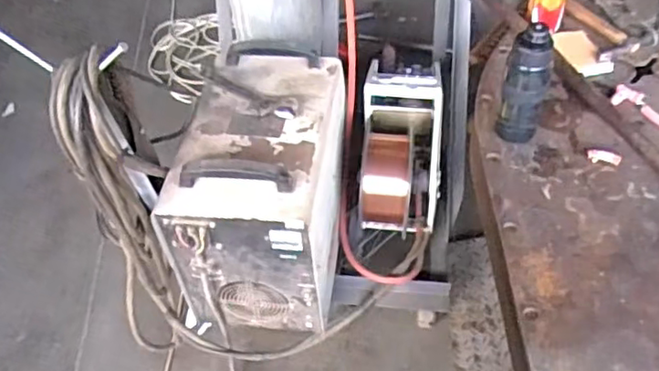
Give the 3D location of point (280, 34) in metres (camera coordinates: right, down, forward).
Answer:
(-0.114, -0.353, 1.452)

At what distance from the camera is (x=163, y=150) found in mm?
1242

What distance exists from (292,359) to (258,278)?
37.8 cm

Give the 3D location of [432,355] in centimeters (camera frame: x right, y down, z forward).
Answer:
(25.1, 41.4, 152.0)

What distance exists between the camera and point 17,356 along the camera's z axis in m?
1.58

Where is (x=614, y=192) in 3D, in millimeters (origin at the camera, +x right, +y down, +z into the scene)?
(502, 12, 1092)

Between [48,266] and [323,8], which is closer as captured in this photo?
[323,8]

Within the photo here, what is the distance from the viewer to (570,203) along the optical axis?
1.09 meters

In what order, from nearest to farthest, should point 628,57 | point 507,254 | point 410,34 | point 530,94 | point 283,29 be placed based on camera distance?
point 507,254 < point 530,94 < point 628,57 < point 283,29 < point 410,34

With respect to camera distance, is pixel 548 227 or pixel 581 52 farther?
pixel 581 52

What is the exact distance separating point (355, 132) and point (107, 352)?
839mm

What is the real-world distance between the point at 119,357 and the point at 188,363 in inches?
7.17

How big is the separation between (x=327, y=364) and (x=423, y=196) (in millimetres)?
469

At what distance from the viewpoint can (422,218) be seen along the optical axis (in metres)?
1.52

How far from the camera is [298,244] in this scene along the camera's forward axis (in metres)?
1.12

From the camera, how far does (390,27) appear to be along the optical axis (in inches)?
98.99

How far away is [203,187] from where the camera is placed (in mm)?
1122

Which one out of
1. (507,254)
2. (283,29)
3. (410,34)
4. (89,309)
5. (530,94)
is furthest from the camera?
(410,34)

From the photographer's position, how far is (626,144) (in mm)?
1175

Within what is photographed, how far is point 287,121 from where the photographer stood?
4.070ft

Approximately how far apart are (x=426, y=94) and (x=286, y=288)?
22.47 inches

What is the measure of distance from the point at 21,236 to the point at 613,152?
158.4 centimetres
